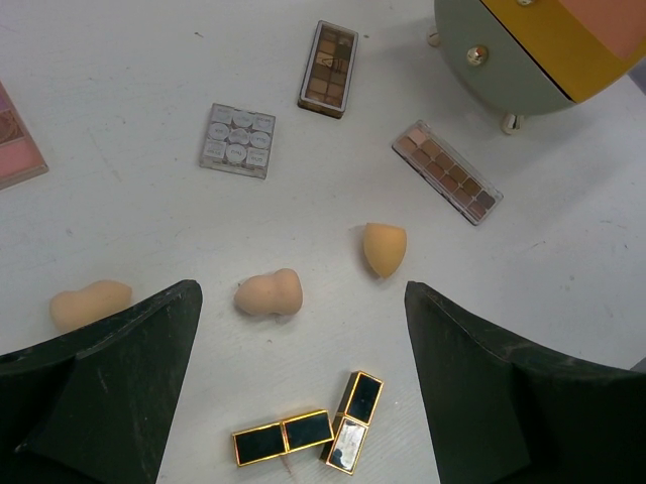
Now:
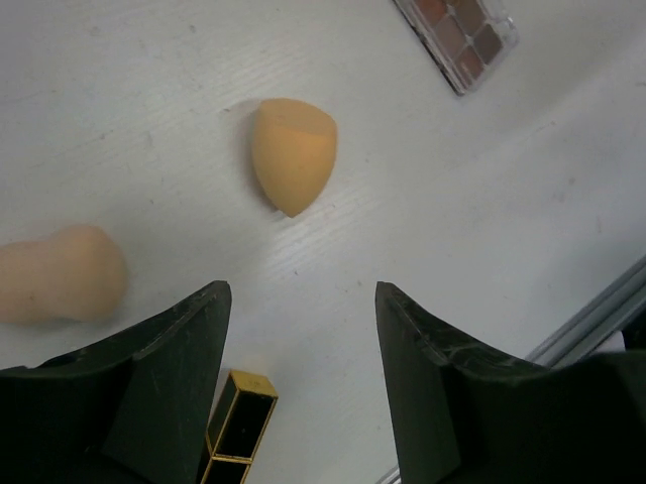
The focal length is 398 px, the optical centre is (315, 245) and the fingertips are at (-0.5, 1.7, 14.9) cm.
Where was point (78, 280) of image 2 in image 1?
[288, 290]
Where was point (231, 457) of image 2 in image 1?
[356, 419]
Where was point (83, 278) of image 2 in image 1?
[290, 289]
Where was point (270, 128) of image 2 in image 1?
[373, 229]
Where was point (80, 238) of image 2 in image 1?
[289, 274]
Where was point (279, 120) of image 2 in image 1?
[377, 226]
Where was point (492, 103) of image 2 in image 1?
[496, 229]
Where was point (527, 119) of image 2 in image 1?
[524, 238]
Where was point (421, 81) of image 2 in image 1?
[450, 218]
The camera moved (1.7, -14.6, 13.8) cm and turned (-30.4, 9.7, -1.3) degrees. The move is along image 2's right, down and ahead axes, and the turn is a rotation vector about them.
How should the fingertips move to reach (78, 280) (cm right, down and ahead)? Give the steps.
Match in image 1: (288, 290)
Lens distortion: small
Without the rotation = (288, 290) rotated by (30.4, -9.7, 1.3) degrees = (213, 64)
Shift in y = 64 - 280 = -216 px
Pixels from centre = 64 - 245 = -181 px
Depth = (focal length * move down - pixels from centre * move ahead) / shift = (398 * (-14.6) - (-181) * 13.8) / (-216) = (-5810.8 - (-2497.8)) / (-216) = -3313 / (-216) = 15.3 cm
Right of the camera = (x - centre x) * depth / focal length = (78 - 315) * 15.3 / 398 = -9.1 cm
Down from the camera = (y - centre y) * depth / focal length = (280 - 245) * 15.3 / 398 = 1.3 cm
From the fingertips = (right, down, depth) - fingertips = (-9.1, 1.3, 15.3) - (-0.5, 1.7, 14.9) = (-8.6, -0.4, 0.4) cm
Between the fingers? no
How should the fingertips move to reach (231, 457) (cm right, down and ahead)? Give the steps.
Match in image 1: (356, 419)
Lens distortion: small
Without the rotation = (356, 419) rotated by (30.4, -9.7, 1.3) degrees = (285, 197)
Shift in y = 197 - 457 = -260 px
Pixels from centre = 197 - 245 = -48 px
Depth = (focal length * move down - pixels from centre * move ahead) / shift = (398 * (-14.6) - (-48) * 13.8) / (-260) = (-5810.8 - (-662.4)) / (-260) = -5148.4 / (-260) = 19.8 cm
Right of the camera = (x - centre x) * depth / focal length = (231 - 315) * 19.8 / 398 = -4.2 cm
Down from the camera = (y - centre y) * depth / focal length = (457 - 245) * 19.8 / 398 = 10.5 cm
From the fingertips = (right, down, depth) - fingertips = (-4.2, 10.5, 19.8) - (-0.5, 1.7, 14.9) = (-3.7, 8.8, 4.9) cm
Between the fingers? no
